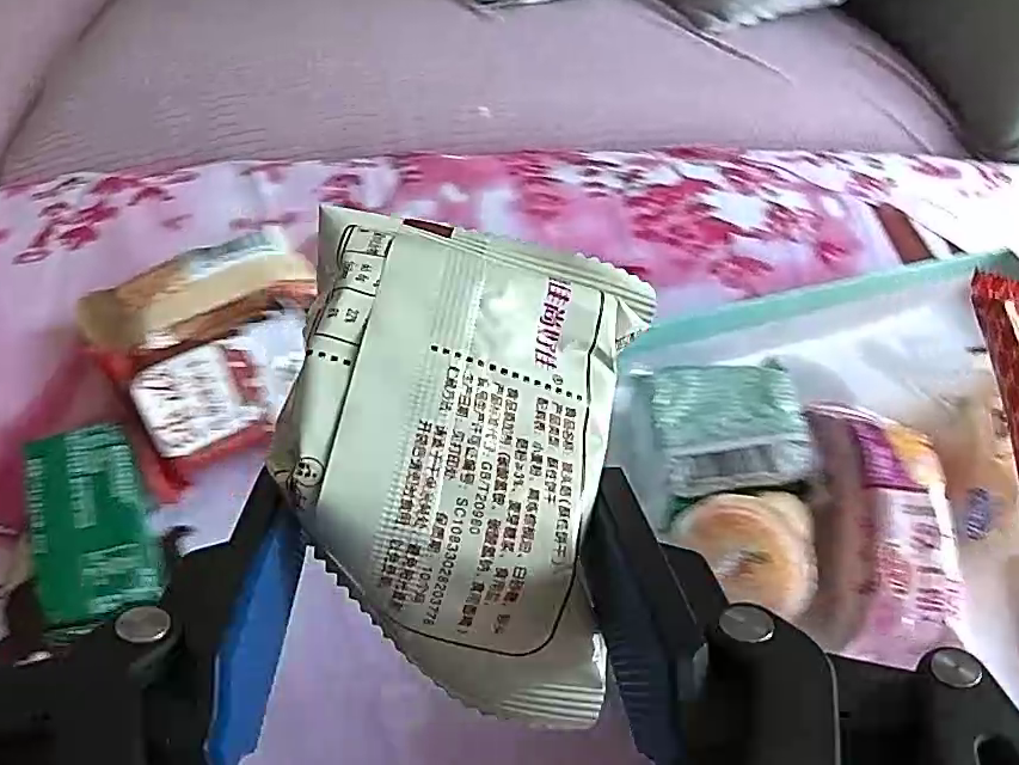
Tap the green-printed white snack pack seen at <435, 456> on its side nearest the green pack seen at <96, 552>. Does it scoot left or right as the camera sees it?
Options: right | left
right
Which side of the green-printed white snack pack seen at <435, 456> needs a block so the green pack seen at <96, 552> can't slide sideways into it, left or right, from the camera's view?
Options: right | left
left
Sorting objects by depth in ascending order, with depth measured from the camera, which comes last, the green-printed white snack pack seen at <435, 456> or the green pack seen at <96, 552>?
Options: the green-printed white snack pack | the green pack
the green pack
